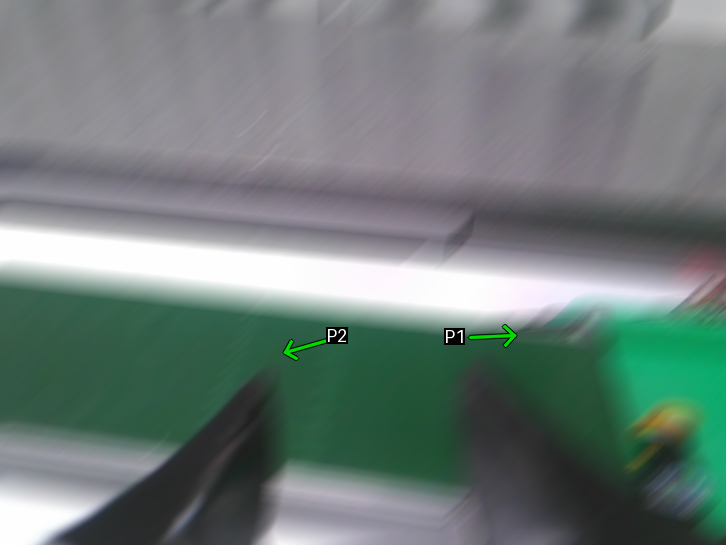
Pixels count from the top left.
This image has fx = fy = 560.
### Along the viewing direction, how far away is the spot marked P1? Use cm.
The distance between the lens and the spot marked P1 is 43.6 centimetres.

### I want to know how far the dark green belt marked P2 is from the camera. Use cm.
In this image, the depth of the dark green belt marked P2 is roughly 42.1 centimetres.

